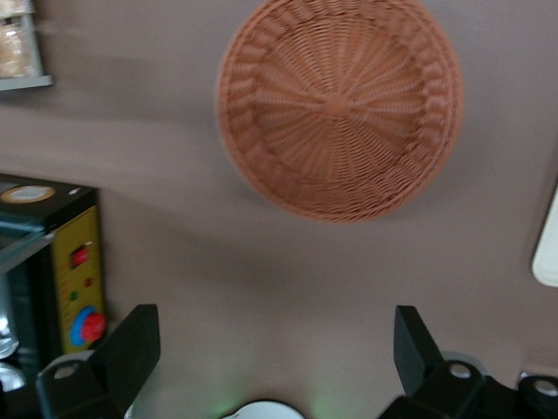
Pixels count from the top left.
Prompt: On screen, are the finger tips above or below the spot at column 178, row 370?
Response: Above.

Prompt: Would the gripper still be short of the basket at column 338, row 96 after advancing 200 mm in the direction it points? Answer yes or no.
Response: Yes.

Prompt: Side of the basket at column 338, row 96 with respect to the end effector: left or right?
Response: Right.

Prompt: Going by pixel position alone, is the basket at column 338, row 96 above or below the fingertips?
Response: Above.

